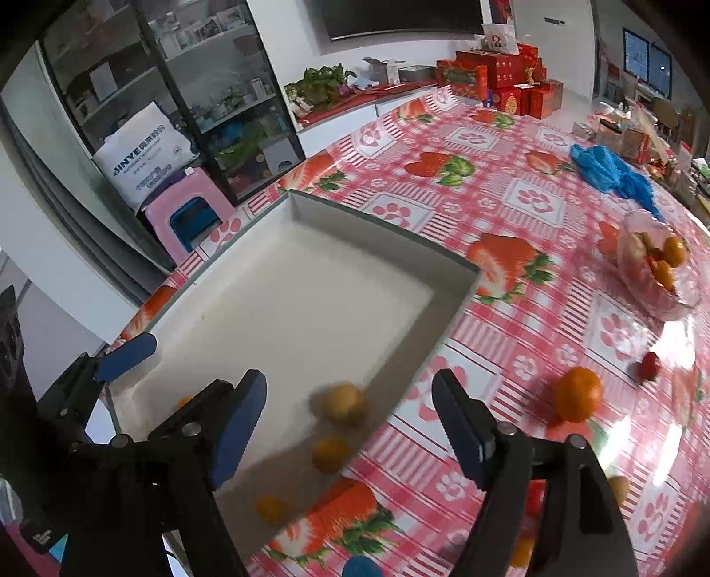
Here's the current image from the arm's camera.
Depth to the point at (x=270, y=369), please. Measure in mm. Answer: 200 mm
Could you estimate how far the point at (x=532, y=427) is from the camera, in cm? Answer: 13.7 cm
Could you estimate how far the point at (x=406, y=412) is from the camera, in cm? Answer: 16.6 cm
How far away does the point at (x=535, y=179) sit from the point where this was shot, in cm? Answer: 26.5 cm
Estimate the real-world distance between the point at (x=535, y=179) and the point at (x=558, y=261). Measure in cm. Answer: 14.6 cm
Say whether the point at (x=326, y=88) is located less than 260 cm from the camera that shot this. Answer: Yes
